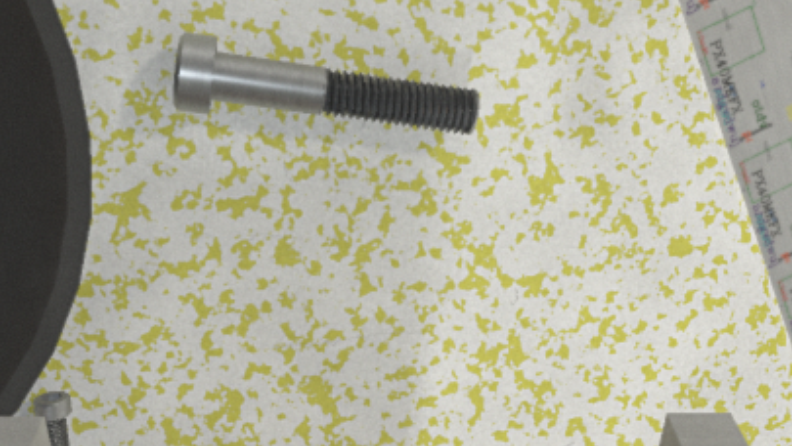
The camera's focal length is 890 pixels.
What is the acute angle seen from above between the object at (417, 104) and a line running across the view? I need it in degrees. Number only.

9

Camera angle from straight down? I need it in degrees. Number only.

17

